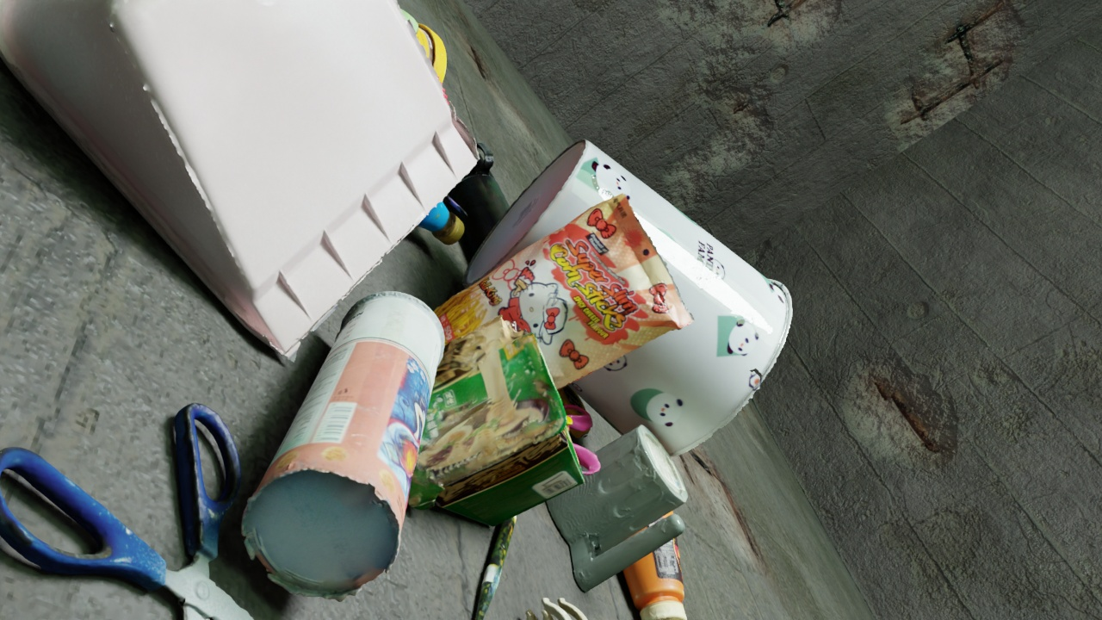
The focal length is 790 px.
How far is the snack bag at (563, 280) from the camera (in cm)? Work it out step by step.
Edges: (448, 342), (650, 240)
Real span parallel to the image plane ≈ 18.5 cm
Apparent span = √((650 − 448)² + (342 − 240)²) = 226 px
Depth = focal length × real span ÷ apparent span = 790 × 18.5 ÷ 226 = 64.7 cm
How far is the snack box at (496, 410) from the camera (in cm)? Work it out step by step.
Edges: (496, 318), (496, 525)
Real span parallel to the image plane ≈ 14.8 cm
Apparent span = 525 − 318 = 207 px
Depth = focal length × real span ÷ apparent span = 790 × 14.8 ÷ 207 = 56.5 cm
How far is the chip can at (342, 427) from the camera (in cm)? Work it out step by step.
Edges: (432, 310), (285, 589)
Real span parallel to the image plane ≈ 17.5 cm
Apparent span = √((432 − 285)² + (589 − 310)²) = 315 px
Depth = focal length × real span ÷ apparent span = 790 × 17.5 ÷ 315 = 43.9 cm
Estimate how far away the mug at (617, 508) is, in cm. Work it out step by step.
Edges: (562, 536), (677, 468)
Real span parallel to the image plane ≈ 11.7 cm
Apparent span = √((677 − 562)² + (536 − 468)²) = 134 px
Depth = focal length × real span ÷ apparent span = 790 × 11.7 ÷ 134 = 69.0 cm
